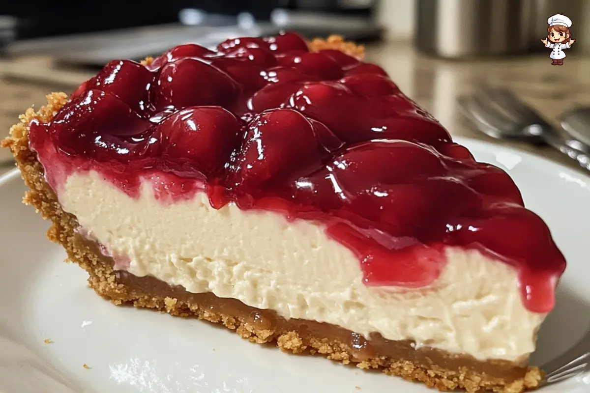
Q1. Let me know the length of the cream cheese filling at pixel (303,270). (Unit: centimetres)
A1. 10.0 cm

